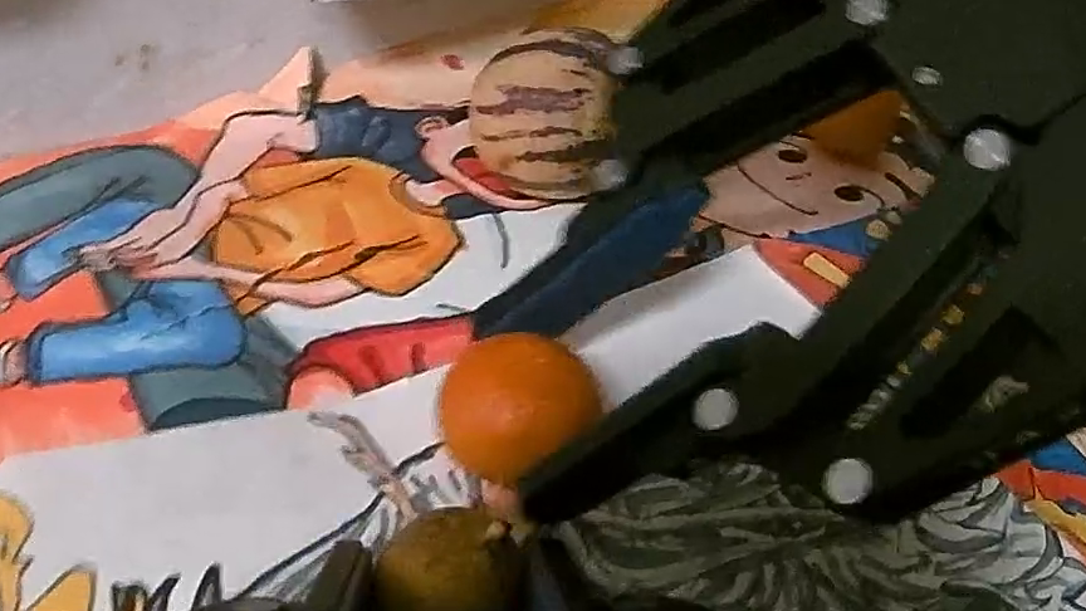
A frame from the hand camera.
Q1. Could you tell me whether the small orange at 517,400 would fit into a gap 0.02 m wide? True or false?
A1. False

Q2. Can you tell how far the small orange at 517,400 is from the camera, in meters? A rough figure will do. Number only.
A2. 0.18

